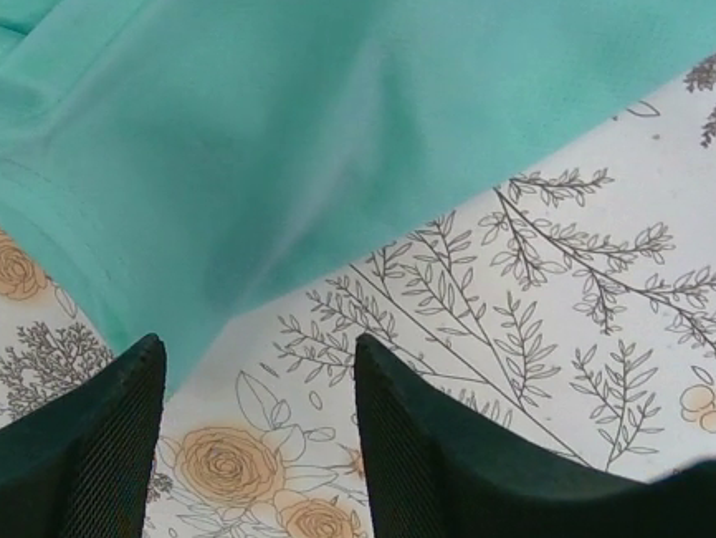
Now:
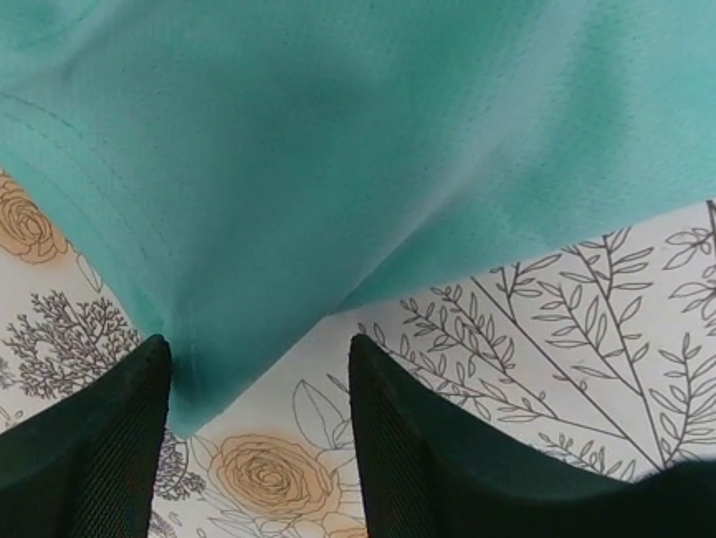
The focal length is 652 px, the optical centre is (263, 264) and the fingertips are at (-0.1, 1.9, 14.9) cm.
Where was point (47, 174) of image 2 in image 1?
[32, 219]
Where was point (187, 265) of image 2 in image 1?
[142, 283]
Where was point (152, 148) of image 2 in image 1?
[109, 191]
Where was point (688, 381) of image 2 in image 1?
[518, 328]
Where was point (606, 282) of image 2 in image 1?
[446, 259]
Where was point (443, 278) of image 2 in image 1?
[332, 270]
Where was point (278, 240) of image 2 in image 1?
[205, 249]
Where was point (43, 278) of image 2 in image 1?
[27, 312]
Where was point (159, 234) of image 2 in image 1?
[120, 259]
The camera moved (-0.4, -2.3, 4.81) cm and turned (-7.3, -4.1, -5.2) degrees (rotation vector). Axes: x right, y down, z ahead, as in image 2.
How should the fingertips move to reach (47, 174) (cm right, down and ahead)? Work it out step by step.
In image 1: (32, 219)
Lens distortion: small
Corrected for the turn = (32, 219) rotated by (7.3, 4.1, 5.2) degrees = (88, 118)
Disparity in y = 118 − 174 = -56 px
Pixels from centre = 118 − 264 = -146 px
Depth = (focal length × move down − pixels from centre × move ahead) / disparity = (652 × (-2.3) − (-146) × 4.81) / (-56) = (-1499.6 − (-702.26)) / (-56) = -797.34 / (-56) = 14.2 cm
Right of the camera = (x − centre x) × depth / focal length = (47 − 263) × 14.2 / 652 = -4.7 cm
Down from the camera = (y − centre y) × depth / focal length = (174 − 264) × 14.2 / 652 = -2.0 cm
From the fingertips = (right, down, depth) − fingertips = (-4.7, -2.0, 14.2) − (-0.1, 1.9, 14.9) = (-4.6, -3.9, -0.7) cm
Between the fingers? no
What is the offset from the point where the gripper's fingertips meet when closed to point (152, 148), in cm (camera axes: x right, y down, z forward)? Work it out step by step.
In image 1: (109, 191)
Lens distortion: small
Corrected for the turn = (109, 191) rotated by (7.3, 4.1, 5.2) degrees = (166, 95)
Disparity in y = 95 − 148 = -53 px
Pixels from centre = 95 − 264 = -169 px
Depth = (focal length × move down − pixels from centre × move ahead) / disparity = (652 × (-2.3) − (-169) × 4.81) / (-53) = (-1499.6 − (-812.89)) / (-53) = -686.71 / (-53) = 13.0 cm
Right of the camera = (x − centre x) × depth / focal length = (152 − 263) × 13.0 / 652 = -2.2 cm
Down from the camera = (y − centre y) × depth / focal length = (148 − 264) × 13.0 / 652 = -2.3 cm
From the fingertips = (right, down, depth) − fingertips = (-2.2, -2.3, 13.0) − (-0.1, 1.9, 14.9) = (-2.1, -4.2, -1.9) cm
Between the fingers? no
